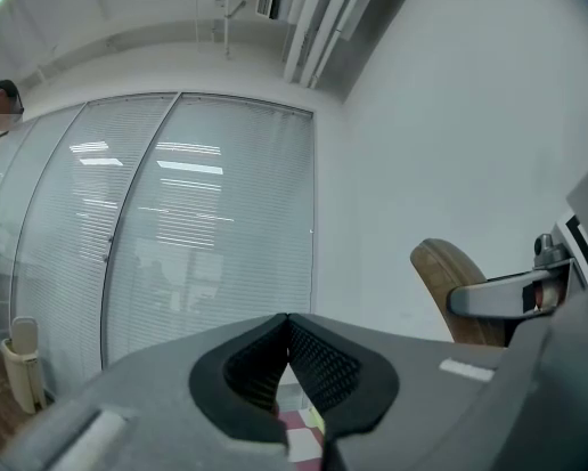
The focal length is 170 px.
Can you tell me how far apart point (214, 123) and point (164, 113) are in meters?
0.411

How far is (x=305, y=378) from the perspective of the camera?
8.3 centimetres

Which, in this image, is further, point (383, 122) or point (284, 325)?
point (383, 122)

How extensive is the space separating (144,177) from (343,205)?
1211mm

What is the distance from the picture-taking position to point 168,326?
2.104ft

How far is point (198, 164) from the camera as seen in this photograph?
0.881 metres

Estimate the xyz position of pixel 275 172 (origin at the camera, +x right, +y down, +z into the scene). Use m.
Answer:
(-0.112, -0.378, 0.990)

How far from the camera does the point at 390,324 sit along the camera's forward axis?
64.6cm

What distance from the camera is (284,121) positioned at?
44.53 inches

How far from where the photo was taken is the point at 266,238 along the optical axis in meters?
0.873

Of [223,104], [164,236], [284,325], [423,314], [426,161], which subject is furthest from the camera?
[223,104]

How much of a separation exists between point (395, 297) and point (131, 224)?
133.3 centimetres

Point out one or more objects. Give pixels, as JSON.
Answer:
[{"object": "glasses case", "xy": [440, 268]}]

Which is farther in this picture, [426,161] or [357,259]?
[357,259]

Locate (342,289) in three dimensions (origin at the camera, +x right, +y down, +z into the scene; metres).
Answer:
(0.260, 0.287, 0.885)

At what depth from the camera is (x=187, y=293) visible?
70.8cm

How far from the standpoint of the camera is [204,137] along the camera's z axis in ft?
3.072

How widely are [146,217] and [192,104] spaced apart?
36.80 inches
